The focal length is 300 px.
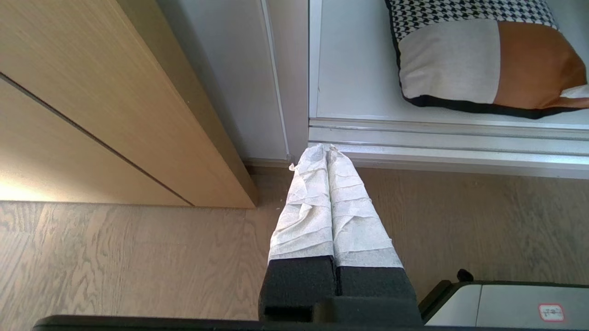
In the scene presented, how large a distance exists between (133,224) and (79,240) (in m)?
0.133

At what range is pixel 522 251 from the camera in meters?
0.692

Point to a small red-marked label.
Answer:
(550, 312)

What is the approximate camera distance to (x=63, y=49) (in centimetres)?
24.6

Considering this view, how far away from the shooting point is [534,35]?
2.160 feet

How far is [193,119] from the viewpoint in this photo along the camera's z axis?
33.7cm

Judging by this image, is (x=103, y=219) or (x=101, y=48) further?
(x=103, y=219)

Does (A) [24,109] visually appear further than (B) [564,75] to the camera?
No

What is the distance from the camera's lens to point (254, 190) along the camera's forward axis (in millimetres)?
688

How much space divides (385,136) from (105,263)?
2.403ft

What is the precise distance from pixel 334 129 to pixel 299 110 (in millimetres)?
221

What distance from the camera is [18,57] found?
257mm

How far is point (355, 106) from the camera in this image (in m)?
0.758

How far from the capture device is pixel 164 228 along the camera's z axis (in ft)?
2.380

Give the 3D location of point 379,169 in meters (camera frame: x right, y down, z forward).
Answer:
(0.217, -0.002, 0.773)

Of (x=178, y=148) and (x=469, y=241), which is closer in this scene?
(x=178, y=148)

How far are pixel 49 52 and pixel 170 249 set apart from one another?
0.548m

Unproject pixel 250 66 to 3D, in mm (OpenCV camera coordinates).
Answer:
(-64, -145, 418)
